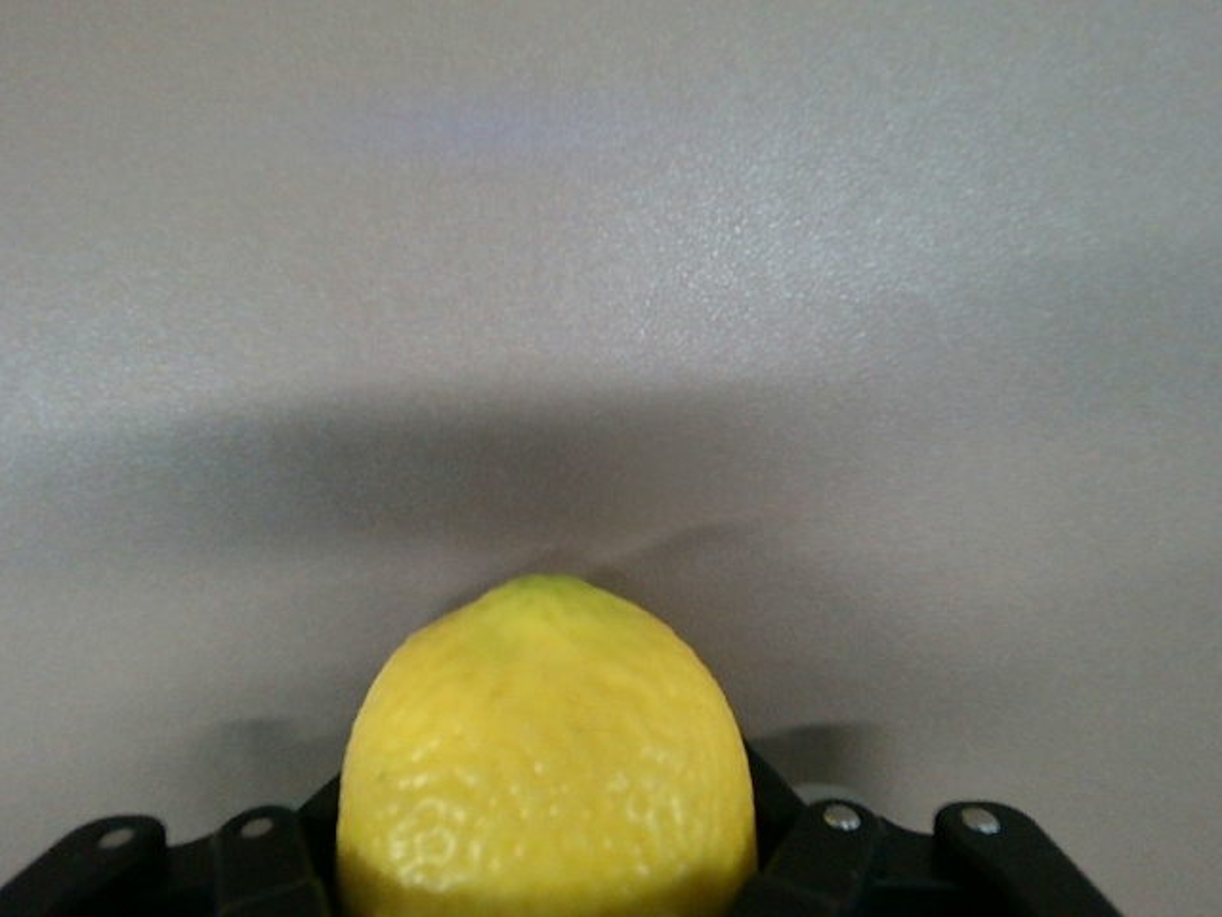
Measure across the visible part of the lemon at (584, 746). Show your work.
Real span ≈ 6.0 cm
Endpoints: (348, 746), (741, 746)
Apparent span = 741 − 348 = 393 px
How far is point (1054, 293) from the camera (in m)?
0.134
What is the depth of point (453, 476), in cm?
14.3
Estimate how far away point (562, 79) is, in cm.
13.2
